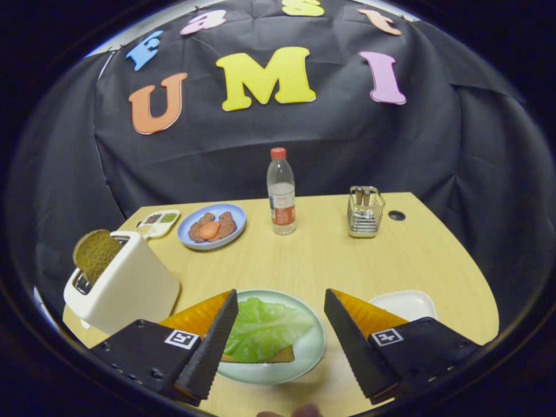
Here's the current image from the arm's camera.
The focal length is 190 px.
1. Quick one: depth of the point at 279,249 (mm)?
424mm
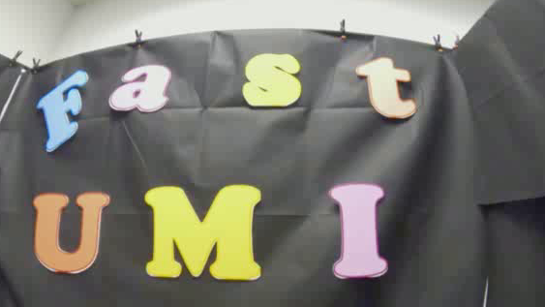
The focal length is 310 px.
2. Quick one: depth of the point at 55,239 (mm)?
850mm
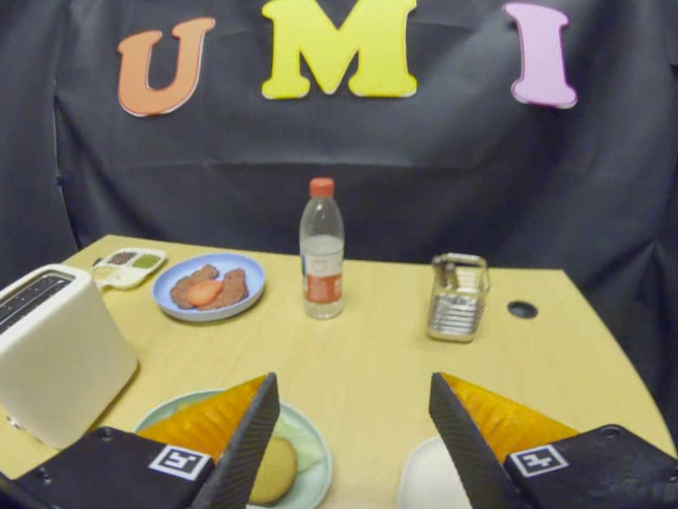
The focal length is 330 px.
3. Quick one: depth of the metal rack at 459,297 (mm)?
424mm
